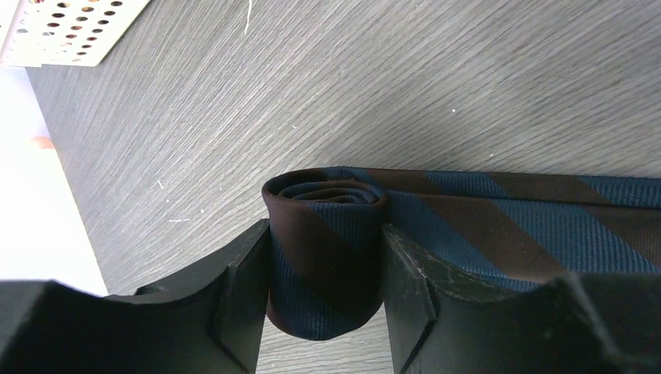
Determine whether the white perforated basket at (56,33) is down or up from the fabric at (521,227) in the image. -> up
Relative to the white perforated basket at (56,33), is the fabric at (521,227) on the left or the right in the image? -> right
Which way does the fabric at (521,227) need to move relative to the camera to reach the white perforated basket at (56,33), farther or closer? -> farther
